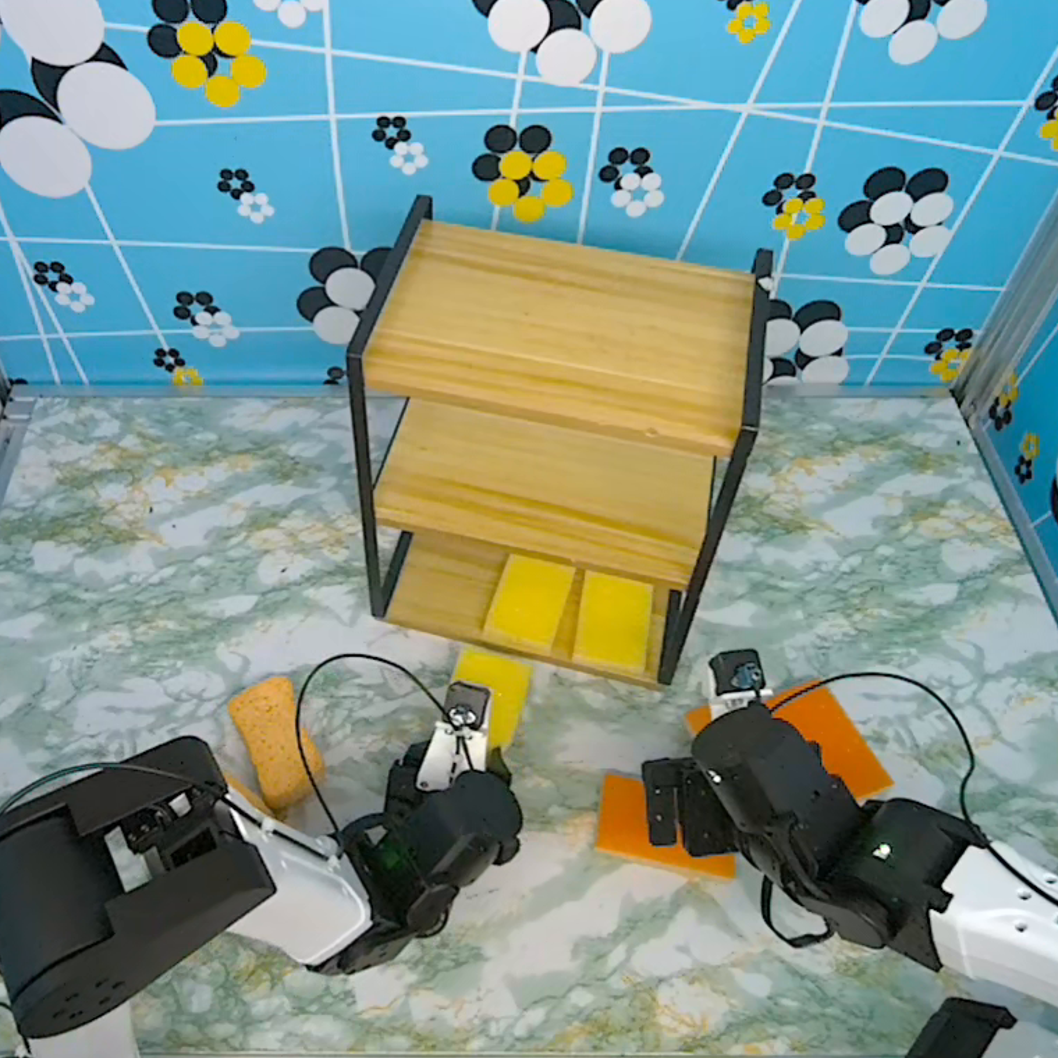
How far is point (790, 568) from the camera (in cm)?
107.0
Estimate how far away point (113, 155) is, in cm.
103.2
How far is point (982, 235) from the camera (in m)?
1.10
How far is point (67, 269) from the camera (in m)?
1.14
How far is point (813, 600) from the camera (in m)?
1.05
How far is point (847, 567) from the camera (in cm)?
107.0
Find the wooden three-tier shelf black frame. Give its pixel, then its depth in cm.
(518, 396), 75.5 cm
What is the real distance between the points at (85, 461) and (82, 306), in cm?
17.9
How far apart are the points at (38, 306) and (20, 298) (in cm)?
2.1
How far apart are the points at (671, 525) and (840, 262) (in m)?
0.44
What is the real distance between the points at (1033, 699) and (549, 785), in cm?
47.3
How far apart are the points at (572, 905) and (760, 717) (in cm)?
29.6
